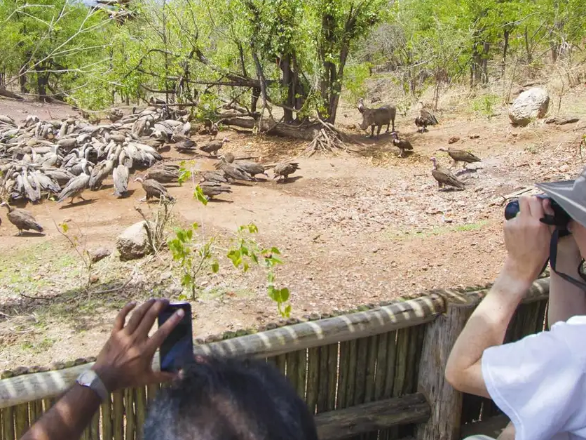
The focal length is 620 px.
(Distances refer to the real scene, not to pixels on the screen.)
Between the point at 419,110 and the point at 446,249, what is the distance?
11.9m

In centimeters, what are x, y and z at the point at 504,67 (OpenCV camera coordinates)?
(665, -495, 2098)

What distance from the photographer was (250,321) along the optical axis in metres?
5.56

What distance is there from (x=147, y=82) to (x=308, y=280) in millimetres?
11893

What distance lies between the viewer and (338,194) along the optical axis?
1095 cm

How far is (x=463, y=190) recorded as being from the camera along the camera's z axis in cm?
963

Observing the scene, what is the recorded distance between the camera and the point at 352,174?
1237cm

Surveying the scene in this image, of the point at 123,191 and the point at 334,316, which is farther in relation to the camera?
the point at 123,191

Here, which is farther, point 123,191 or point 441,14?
point 441,14

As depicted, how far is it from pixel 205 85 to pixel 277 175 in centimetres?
617

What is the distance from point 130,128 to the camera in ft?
49.6

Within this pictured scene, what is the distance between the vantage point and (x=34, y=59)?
19.1ft

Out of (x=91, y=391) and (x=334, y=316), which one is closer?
(x=91, y=391)

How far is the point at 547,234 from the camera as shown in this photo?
1923mm

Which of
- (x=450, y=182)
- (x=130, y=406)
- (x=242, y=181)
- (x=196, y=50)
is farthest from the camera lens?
(x=196, y=50)

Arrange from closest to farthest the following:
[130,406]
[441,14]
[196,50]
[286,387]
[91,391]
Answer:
[286,387] → [91,391] → [130,406] → [196,50] → [441,14]

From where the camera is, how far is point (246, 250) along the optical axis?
530 centimetres

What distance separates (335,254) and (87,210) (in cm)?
508

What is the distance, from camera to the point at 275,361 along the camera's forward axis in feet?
10.3

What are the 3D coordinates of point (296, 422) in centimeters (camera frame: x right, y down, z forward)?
(0, 32, 103)

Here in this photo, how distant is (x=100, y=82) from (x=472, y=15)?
1259cm

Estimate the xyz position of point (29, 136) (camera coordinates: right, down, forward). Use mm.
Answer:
(-6532, -2071, 14618)

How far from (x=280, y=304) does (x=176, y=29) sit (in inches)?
539
